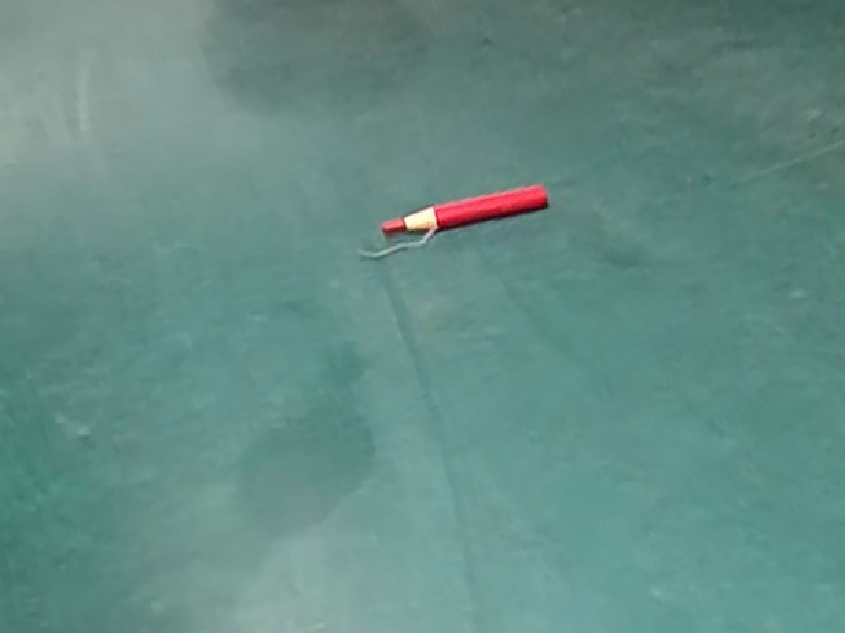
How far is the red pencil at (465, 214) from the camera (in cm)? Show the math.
Edge pixels: (381, 231), (548, 195)
Physical size parallel to the image plane ≈ 7.5 cm
Size in pixels = √((548 − 381)² + (231 − 195)²) = 171 px
Focal length ≈ 1000 px
Distance from the camera = focal length × physical size / size in pixels = 1000 × 7.5 / 171 = 43.9 cm
